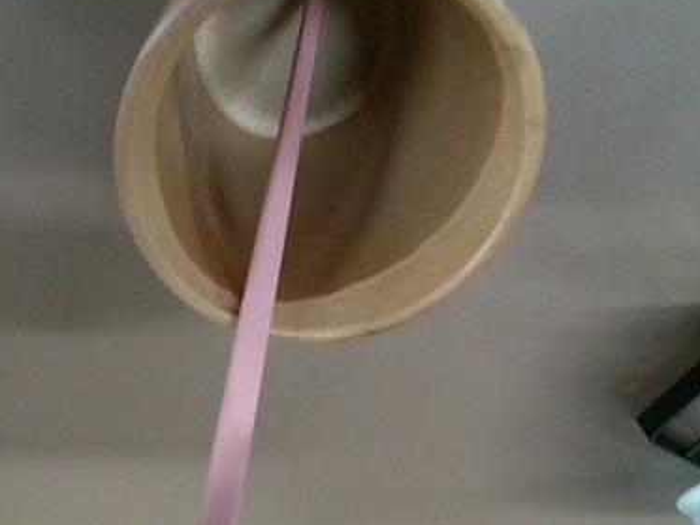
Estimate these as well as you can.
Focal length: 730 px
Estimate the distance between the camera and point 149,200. 5.7 inches
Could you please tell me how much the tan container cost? I'm sorry, but I can't tell its price from a photo.
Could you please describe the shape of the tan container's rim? The rim is rounded, like a circle seen at an angle.
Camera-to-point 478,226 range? 6.0 inches
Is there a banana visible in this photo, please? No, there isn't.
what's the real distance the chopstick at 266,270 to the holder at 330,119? 4.1 inches
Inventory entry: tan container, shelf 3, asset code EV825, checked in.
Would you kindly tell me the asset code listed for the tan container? It's EV825.
